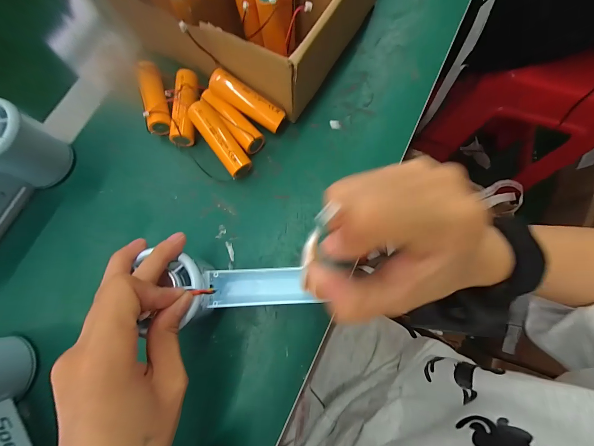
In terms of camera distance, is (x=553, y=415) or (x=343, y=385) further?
(x=343, y=385)

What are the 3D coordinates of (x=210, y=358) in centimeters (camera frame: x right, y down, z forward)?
(-7.1, 11.1, 21.8)

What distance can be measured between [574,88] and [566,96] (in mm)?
15

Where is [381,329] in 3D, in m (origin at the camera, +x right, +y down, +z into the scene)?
(0.127, 0.162, 0.405)

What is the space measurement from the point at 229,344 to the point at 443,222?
0.194m

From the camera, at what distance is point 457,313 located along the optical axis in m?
0.179

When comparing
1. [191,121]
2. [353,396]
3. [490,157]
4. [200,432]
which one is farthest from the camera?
[490,157]

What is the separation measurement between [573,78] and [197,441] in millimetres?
770

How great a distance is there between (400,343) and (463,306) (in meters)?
0.248

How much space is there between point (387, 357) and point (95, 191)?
1.307 feet

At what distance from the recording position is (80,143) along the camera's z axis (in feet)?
0.850

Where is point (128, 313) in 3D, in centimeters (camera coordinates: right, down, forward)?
(-8.2, 4.4, 13.0)

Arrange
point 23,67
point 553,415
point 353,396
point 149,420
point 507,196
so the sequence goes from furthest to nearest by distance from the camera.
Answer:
1. point 507,196
2. point 23,67
3. point 353,396
4. point 553,415
5. point 149,420

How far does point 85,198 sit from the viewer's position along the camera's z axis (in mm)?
251

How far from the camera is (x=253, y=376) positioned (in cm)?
21.6

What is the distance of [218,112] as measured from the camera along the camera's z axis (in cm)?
24.0

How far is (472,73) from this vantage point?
550 millimetres

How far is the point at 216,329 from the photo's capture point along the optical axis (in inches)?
8.73

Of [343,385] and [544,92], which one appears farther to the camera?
[544,92]

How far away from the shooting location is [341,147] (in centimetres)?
26.1

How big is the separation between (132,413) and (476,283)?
18.9cm

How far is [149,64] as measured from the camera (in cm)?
26.1

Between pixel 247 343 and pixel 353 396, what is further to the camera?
pixel 353 396
